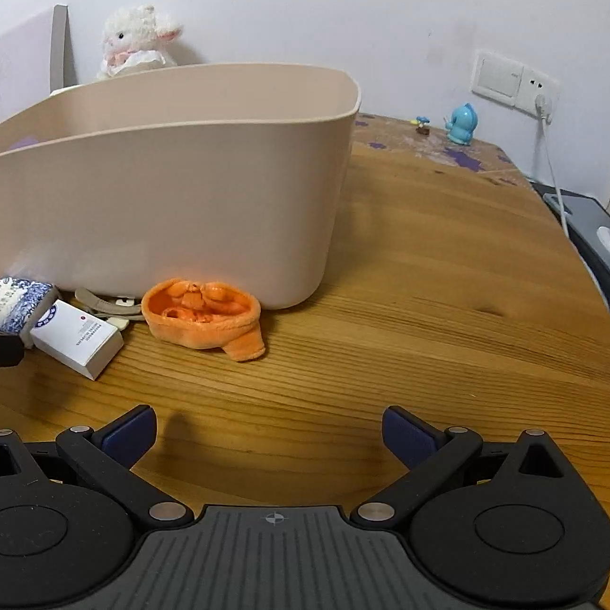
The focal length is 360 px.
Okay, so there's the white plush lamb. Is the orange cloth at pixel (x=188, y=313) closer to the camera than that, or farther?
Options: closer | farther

closer

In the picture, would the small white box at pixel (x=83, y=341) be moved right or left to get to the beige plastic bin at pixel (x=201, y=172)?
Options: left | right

right

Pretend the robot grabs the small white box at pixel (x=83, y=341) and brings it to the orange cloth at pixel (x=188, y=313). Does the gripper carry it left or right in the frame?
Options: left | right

right

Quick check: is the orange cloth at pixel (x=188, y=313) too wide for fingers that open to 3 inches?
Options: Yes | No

No

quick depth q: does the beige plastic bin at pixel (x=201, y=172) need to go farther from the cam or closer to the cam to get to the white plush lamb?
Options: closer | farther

farther

